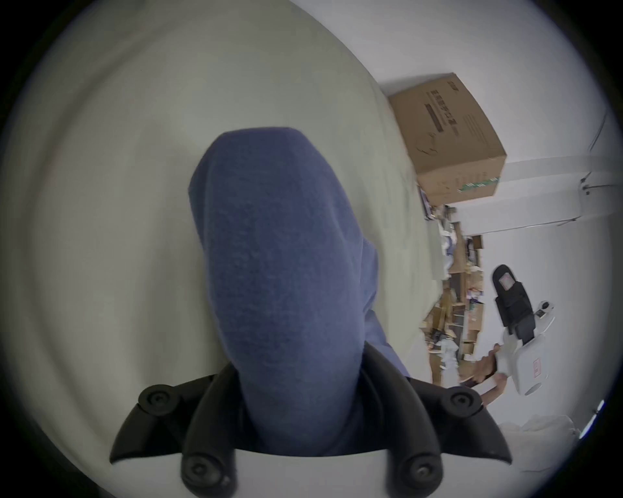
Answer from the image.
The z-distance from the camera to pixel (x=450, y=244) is 106 cm.
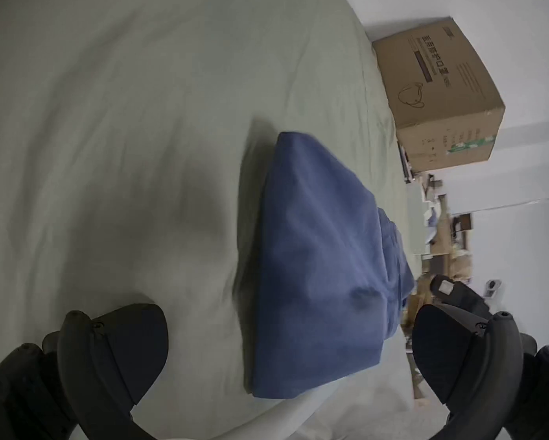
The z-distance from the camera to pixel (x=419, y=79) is 70 cm.
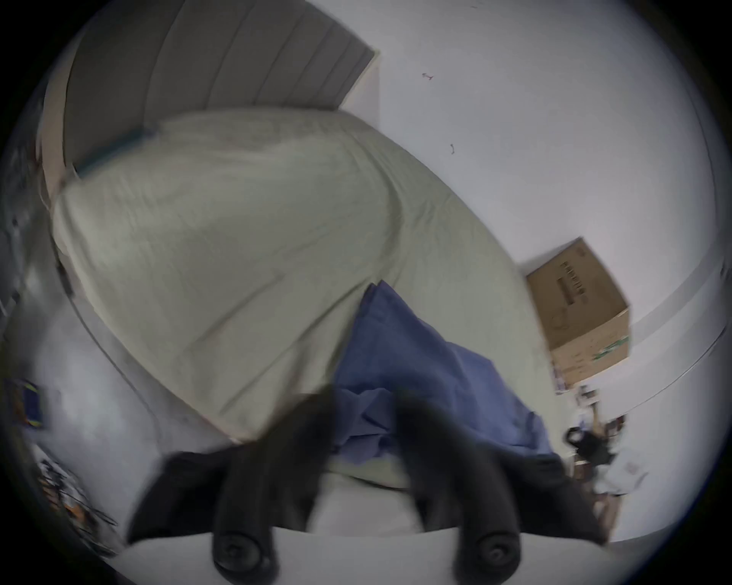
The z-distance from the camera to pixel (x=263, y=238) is 20 cm.
